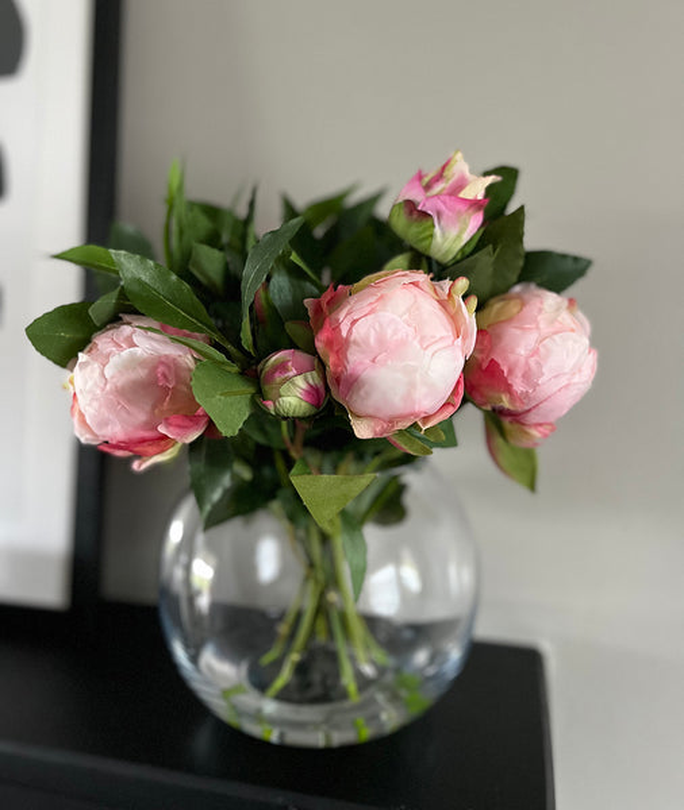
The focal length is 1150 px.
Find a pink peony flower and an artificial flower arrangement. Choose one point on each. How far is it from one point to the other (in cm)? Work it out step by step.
Pink peony flower: pixel (395, 348), depth ≈ 51.7 cm
Artificial flower arrangement: pixel (323, 363), depth ≈ 55.9 cm
Difference in the image plane ≈ 3.3 cm
Depth difference = 55.9 − 51.7 = 4.2 cm
Distance = √(difference in the image plane² + depth difference²) = √(3.3² + 4.2²) = 5.3 cm
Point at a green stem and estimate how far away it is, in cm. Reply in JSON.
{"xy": [348, 601], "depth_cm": 69.5}
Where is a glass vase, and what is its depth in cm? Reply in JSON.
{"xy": [314, 621], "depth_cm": 71.1}
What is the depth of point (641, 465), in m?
0.800
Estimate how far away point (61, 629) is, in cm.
85.1
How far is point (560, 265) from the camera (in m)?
0.635
